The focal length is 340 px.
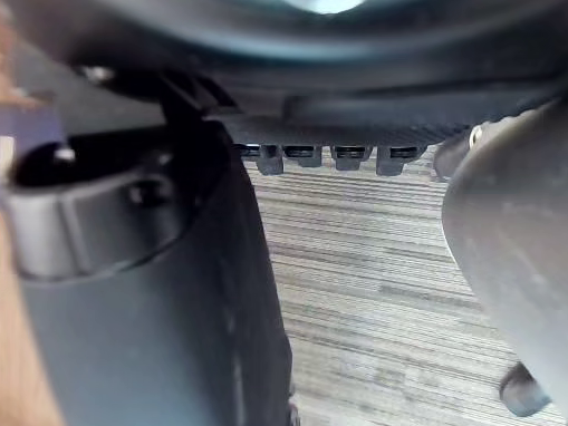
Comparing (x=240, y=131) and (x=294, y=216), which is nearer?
(x=240, y=131)

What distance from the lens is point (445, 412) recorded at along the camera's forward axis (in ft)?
1.810

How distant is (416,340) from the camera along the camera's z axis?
567 millimetres

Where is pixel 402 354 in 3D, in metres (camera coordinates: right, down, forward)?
(0.212, 0.253, 0.576)

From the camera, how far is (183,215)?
0.146 ft

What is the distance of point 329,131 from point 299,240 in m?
0.570

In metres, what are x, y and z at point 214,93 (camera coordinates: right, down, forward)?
(-0.011, -0.019, 0.056)

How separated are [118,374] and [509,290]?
0.222 ft

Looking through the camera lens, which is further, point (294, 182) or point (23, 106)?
point (23, 106)

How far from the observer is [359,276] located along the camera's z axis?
1.972 feet

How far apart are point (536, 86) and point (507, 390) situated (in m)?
0.634

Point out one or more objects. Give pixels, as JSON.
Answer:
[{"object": "labelled folder", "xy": [11, 148]}]

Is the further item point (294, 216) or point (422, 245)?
point (294, 216)

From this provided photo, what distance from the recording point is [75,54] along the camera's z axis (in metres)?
0.049

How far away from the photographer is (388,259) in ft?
1.910

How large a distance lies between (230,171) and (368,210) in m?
0.563

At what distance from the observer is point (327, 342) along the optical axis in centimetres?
62.5

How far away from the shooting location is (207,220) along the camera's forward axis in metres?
0.047
